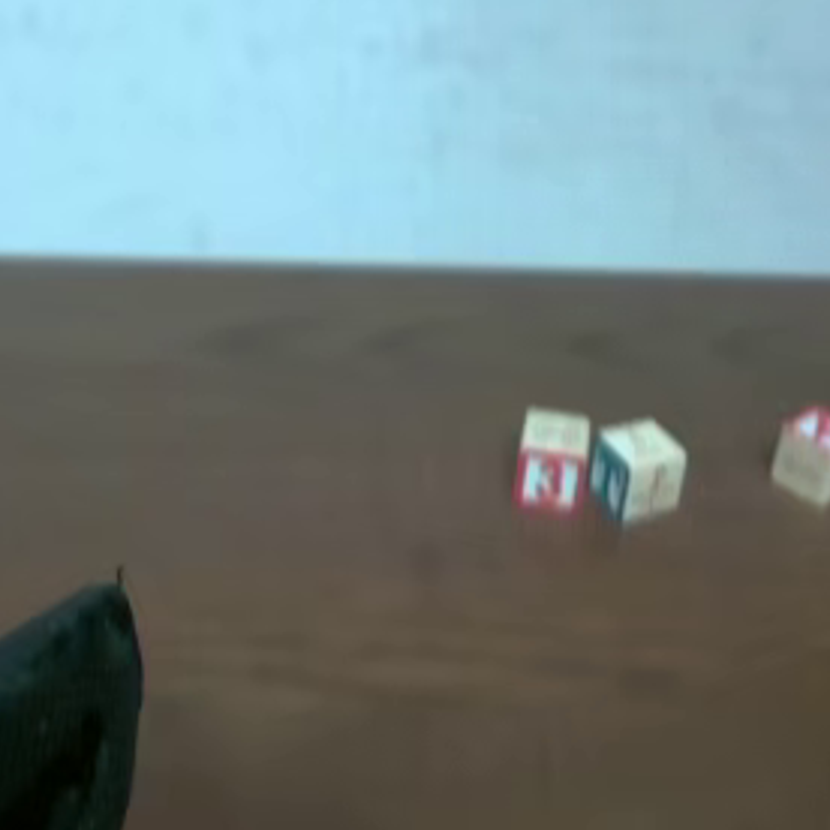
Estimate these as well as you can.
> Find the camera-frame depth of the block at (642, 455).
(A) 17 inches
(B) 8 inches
(A) 17 inches
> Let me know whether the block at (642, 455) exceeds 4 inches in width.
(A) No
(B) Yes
(A) No
